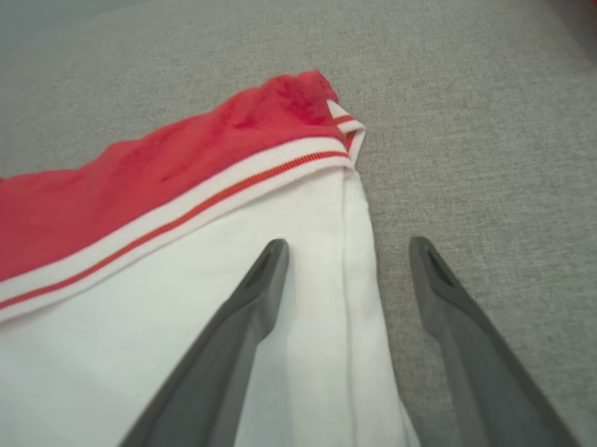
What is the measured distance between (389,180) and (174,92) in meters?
0.138

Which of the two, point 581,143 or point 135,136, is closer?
point 581,143

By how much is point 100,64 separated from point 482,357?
28.6 centimetres

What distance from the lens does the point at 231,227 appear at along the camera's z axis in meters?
0.118

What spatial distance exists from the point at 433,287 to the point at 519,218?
0.175ft

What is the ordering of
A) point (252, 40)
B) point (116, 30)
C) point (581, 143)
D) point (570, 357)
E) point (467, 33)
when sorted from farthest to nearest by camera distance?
point (116, 30)
point (252, 40)
point (467, 33)
point (581, 143)
point (570, 357)

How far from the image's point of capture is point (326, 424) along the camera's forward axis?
8.6cm

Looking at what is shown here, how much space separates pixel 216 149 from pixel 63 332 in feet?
0.285

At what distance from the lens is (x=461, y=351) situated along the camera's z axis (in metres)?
0.064

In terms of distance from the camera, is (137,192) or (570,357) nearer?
(570,357)

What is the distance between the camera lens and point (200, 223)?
4.68 inches

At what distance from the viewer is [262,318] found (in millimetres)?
85

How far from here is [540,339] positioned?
3.30 inches

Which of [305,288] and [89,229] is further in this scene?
[89,229]

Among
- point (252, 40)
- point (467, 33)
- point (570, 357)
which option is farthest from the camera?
point (252, 40)

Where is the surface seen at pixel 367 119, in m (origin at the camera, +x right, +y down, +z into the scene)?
(0.032, -0.048, 0.139)

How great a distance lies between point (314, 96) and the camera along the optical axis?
0.400ft

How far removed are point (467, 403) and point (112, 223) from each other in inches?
5.29

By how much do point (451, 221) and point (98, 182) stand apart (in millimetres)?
150

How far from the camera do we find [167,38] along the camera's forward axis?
0.750ft

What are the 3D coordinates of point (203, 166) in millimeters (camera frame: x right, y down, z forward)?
(-37, -23, 126)

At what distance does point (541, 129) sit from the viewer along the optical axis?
0.379 feet

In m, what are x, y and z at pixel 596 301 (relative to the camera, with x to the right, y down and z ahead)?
(0.094, 0.025, 0.084)
